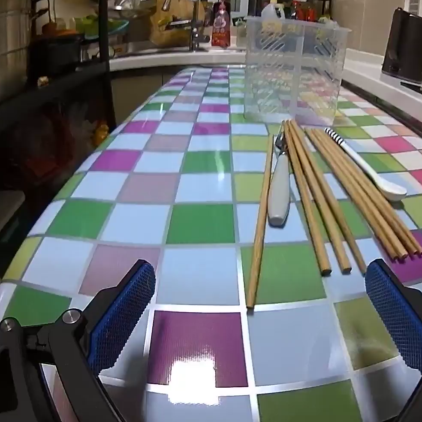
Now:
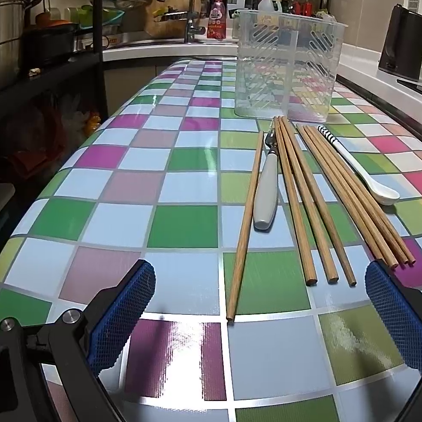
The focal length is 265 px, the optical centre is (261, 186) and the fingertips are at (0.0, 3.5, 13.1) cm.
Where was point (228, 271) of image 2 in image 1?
[246, 264]
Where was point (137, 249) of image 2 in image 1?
[156, 246]
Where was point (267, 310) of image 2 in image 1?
[285, 299]
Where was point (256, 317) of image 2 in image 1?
[275, 306]
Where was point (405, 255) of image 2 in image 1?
[414, 246]
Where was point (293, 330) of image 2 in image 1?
[309, 318]
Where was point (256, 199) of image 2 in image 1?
[269, 197]
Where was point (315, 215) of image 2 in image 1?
[327, 211]
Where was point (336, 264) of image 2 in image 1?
[348, 256]
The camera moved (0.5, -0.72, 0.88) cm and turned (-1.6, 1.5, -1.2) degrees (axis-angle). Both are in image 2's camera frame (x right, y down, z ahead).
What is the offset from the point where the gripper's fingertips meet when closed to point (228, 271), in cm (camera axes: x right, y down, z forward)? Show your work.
Match in image 1: (246, 264)
Lens distortion: too large to triangulate
Estimated depth ≈ 15.1 cm
Right of the camera ≈ -1.9 cm
Down from the camera ≈ 5.1 cm
From the fingertips = (right, down, depth) - fingertips = (-1.9, 5.1, 15.1) - (0.0, 3.5, 13.1) = (-1.9, 1.6, 2.0) cm
Between the fingers? no
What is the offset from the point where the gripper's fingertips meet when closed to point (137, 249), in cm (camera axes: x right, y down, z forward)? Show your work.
Match in image 1: (156, 246)
Lens distortion: too large to triangulate
Estimated depth ≈ 15.4 cm
Right of the camera ≈ -8.0 cm
Down from the camera ≈ 4.1 cm
From the fingertips = (right, down, depth) - fingertips = (-8.0, 4.1, 15.4) - (0.0, 3.5, 13.1) = (-8.0, 0.6, 2.3) cm
Between the fingers? no
